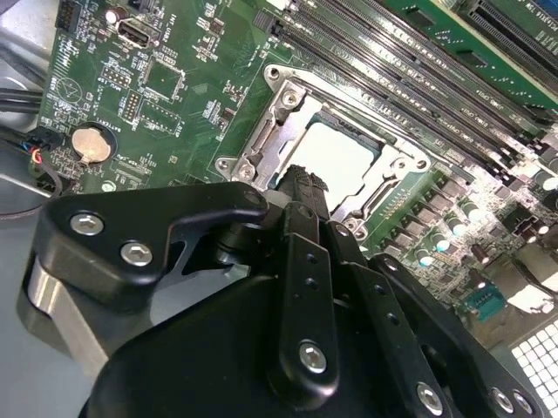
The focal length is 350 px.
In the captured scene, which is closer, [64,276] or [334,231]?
[64,276]

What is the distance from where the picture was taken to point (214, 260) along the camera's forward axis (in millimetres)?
105

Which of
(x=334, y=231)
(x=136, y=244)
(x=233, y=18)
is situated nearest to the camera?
(x=136, y=244)

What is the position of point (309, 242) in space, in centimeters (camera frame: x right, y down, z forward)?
(0.9, 1.0, 9.9)

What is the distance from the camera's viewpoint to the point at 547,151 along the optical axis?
0.543 feet

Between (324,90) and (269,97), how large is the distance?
0.089 feet

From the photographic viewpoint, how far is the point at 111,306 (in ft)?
0.220

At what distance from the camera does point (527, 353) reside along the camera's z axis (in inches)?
8.21

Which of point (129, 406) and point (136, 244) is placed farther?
point (136, 244)

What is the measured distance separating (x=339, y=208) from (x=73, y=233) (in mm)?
152

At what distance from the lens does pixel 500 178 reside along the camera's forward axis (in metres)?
0.179

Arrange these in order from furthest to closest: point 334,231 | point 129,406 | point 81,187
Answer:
point 81,187 > point 334,231 > point 129,406

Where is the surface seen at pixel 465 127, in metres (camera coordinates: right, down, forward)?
(0.096, -0.041, 0.175)

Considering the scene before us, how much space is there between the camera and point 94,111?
17.7cm

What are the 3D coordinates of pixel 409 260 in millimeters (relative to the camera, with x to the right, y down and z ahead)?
(87, 35, 228)

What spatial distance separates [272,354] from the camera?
6.3cm

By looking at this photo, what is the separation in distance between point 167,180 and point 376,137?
0.385ft

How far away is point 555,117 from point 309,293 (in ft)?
0.494

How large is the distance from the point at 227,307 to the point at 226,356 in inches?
0.47

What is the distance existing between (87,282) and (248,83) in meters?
0.129

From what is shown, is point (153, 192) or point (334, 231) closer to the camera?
point (153, 192)

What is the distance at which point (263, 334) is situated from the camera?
7.0 cm

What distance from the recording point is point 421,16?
13.5 centimetres
